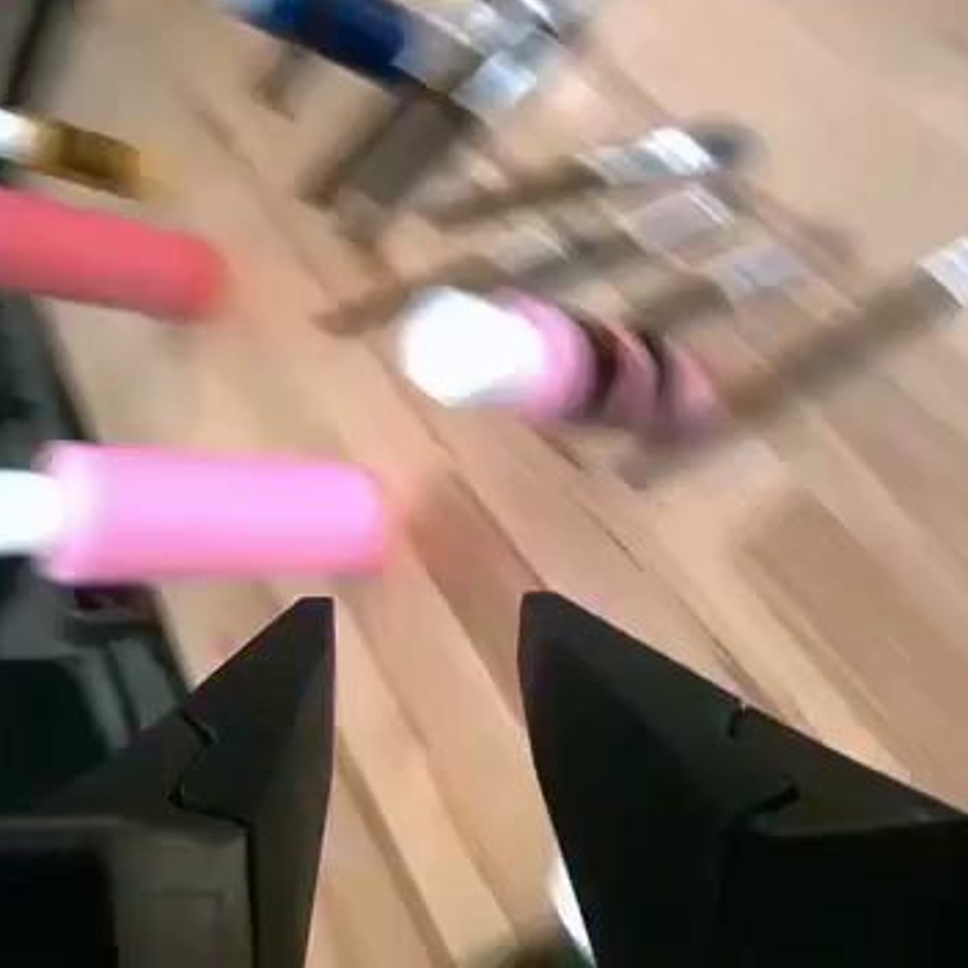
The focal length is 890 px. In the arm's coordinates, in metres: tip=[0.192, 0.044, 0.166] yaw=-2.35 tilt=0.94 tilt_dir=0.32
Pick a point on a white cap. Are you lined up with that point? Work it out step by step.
White cap: pixel (4, 510)
Spot straight below the gripper: (959, 556)
Error right in the image ≈ -0.220 m
Error up in the image ≈ 0.009 m
Image right, in the arm's axes = (cos(yaw), sin(yaw)) = (cos(-2.35), sin(-2.35)) = (-0.703, -0.711)
Image up, in the arm's axes = (-sin(yaw), cos(yaw)) = (0.711, -0.703)
Move = error right * image right + error up * image up = -0.220 * (-0.703, -0.711) + 0.009 * (0.711, -0.703) = (0.161, 0.150) m
Target = tip + move = (0.192, 0.044) + (0.161, 0.150) = (0.353, 0.194) m
Distance to move = sqrt(0.161^2 + 0.150^2) = 0.220 m
Lined up (within 0.02 m)? 0.220 >= 0.02, so no
